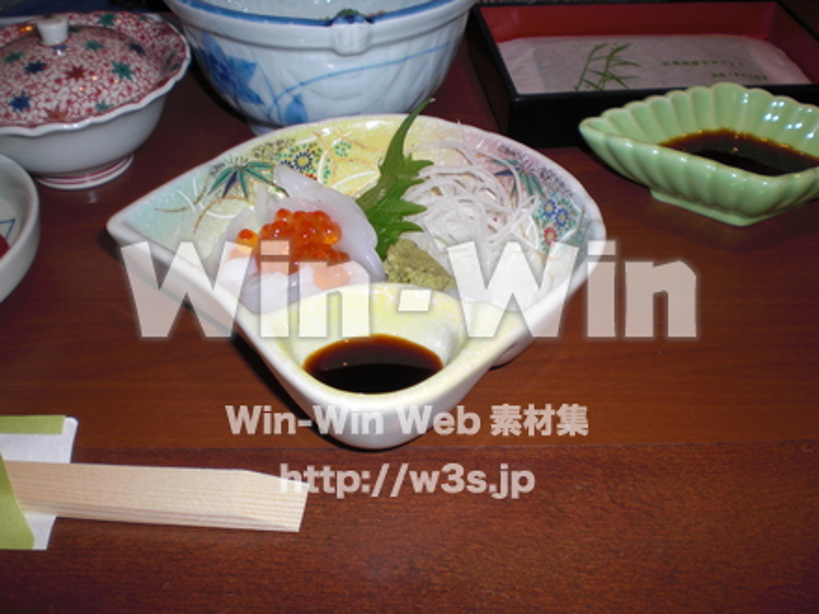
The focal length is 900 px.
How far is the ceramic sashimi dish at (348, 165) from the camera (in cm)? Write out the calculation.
Edge pixels: (177, 177), (434, 424)
Real size ≈ 14.0 cm
Size in pixels = √((434 - 177)² + (424 - 177)²) = 356 px
Distance from the camera = focal length × real size / size in pixels = 900 × 14.0 / 356 = 35.4 cm
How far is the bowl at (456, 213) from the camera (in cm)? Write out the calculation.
Edge pixels: (197, 166), (454, 407)
Real size ≈ 13.8 cm
Size in pixels = √((454 - 197)² + (407 - 166)²) = 352 px
Distance from the camera = focal length × real size / size in pixels = 900 × 13.8 / 352 = 35.3 cm
